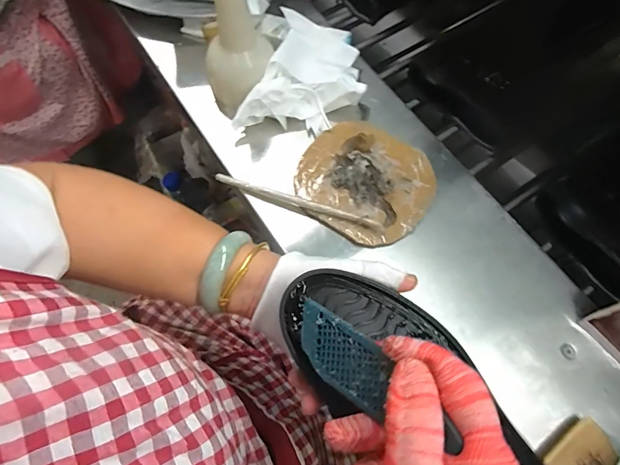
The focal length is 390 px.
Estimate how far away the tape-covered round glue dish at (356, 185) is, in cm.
45.3
